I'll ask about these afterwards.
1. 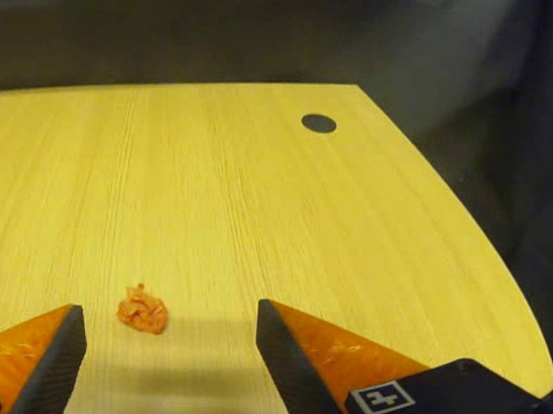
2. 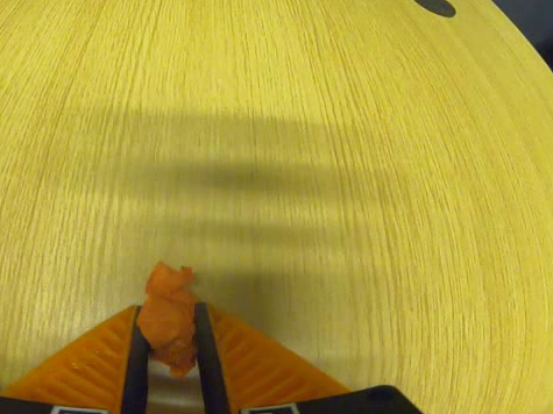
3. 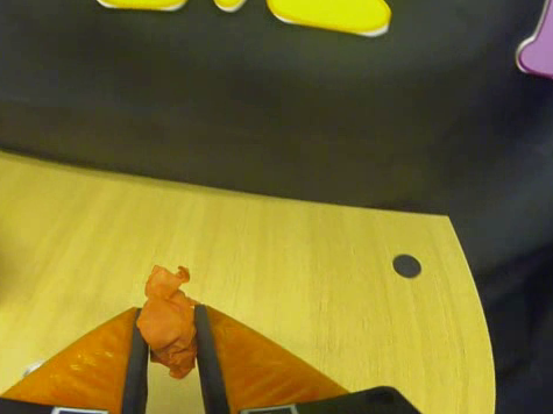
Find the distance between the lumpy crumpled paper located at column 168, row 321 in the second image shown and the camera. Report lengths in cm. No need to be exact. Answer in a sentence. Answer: It's roughly 13 cm from the lens.
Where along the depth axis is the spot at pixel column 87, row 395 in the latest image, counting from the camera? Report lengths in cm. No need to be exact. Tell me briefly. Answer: Roughly 7 cm from the viewpoint.
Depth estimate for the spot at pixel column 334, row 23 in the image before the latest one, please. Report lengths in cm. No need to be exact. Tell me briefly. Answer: About 27 cm.
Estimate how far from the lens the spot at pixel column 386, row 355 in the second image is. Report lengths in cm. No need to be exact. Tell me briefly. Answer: 16 cm.
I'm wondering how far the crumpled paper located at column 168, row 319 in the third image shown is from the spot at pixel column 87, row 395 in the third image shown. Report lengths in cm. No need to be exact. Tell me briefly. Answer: Best guess: 5 cm.
